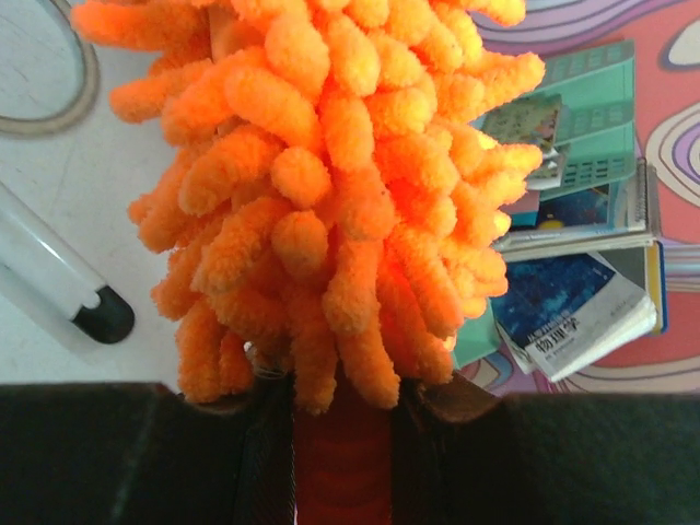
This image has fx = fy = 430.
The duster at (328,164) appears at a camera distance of 3.3 in.
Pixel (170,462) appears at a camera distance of 1.5 in.
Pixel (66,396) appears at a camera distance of 1.3 in.
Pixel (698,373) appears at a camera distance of 22.1 in.
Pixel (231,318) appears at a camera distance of 3.3 in.
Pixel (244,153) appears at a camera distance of 3.1 in.
